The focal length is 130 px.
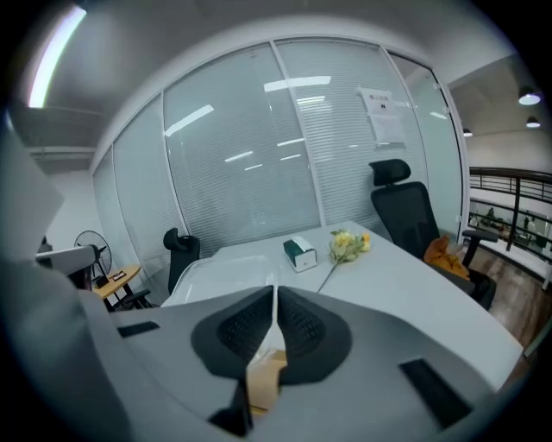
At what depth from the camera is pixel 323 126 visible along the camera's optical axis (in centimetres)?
74.3

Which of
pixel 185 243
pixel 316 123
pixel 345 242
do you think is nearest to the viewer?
pixel 345 242

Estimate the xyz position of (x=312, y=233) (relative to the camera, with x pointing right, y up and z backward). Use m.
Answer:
(0.222, -0.077, -0.817)

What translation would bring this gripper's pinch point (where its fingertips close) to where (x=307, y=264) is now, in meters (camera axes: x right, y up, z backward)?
(0.117, -0.108, -0.360)

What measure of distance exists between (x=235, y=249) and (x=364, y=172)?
106.5 cm

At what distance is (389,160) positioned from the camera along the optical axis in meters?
0.681

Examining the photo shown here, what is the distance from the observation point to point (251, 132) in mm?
778

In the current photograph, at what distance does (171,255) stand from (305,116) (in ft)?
4.957

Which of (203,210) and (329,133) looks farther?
(203,210)

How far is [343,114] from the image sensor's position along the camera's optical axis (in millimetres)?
707

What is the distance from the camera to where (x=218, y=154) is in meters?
0.824

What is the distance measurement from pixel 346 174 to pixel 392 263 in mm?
665

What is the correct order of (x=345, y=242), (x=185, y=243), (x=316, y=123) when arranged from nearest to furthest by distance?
1. (x=345, y=242)
2. (x=316, y=123)
3. (x=185, y=243)

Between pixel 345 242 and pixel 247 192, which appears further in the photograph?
pixel 247 192

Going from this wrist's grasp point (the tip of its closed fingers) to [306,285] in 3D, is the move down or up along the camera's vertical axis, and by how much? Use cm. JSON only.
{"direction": "down", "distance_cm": 15.5}

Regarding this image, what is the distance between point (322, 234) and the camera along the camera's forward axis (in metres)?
0.770

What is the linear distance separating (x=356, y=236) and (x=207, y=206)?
0.982m

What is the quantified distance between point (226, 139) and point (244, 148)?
157mm

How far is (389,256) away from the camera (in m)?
0.388

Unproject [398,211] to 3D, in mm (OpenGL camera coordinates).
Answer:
(708, 62, -605)

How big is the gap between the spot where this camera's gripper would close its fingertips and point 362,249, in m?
0.489

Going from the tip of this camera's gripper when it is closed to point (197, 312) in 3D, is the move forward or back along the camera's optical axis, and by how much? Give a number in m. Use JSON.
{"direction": "back", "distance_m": 0.049}

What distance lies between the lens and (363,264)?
0.402m

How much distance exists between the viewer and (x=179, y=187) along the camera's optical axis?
89.8 cm

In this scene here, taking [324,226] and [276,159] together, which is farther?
[324,226]

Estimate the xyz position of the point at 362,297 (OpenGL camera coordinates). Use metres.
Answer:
(0.226, -0.202, -0.282)

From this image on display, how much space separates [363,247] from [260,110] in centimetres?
102.6
